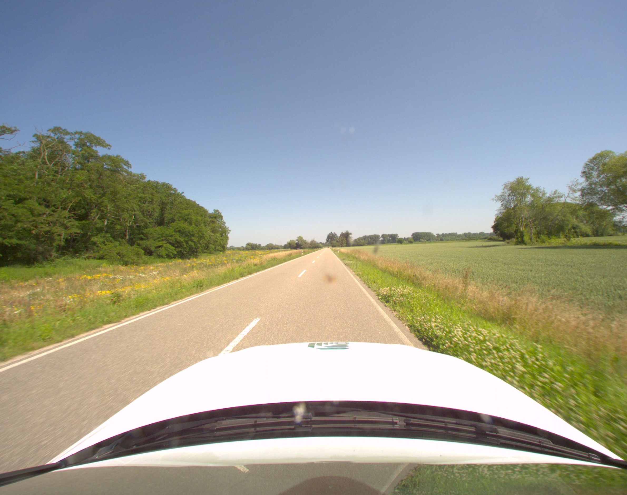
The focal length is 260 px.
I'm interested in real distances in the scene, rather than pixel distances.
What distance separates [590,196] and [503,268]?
3946cm

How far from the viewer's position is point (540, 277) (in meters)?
11.6

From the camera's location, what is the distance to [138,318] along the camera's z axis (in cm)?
602

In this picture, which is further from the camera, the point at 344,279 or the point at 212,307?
the point at 344,279

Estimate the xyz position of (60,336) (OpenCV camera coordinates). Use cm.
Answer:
(-456, 158, 485)

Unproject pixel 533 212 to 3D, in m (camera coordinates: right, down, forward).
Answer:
(61.53, -9.79, 68.68)

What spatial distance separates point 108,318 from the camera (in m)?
5.92

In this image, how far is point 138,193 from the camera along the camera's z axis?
49.2 meters

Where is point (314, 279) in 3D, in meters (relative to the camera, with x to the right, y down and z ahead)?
(0.08, 1.50, 12.13)

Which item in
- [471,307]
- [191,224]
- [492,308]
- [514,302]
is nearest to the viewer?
[514,302]

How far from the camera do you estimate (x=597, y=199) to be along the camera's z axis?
3726 cm

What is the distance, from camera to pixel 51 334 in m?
4.92

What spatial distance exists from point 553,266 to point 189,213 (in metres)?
60.1

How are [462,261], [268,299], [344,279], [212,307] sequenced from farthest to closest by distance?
[462,261]
[344,279]
[268,299]
[212,307]

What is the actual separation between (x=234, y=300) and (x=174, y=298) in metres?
2.09

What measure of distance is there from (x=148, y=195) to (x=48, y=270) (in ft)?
81.7

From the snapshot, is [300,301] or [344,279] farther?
[344,279]

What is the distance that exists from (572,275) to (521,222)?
62.4 metres

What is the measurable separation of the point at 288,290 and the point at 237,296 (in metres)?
1.76

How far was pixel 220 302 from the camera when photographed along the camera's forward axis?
7507 mm

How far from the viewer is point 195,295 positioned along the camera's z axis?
925 centimetres

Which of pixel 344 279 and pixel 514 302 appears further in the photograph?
pixel 344 279

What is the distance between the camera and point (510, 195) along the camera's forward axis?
60219 mm
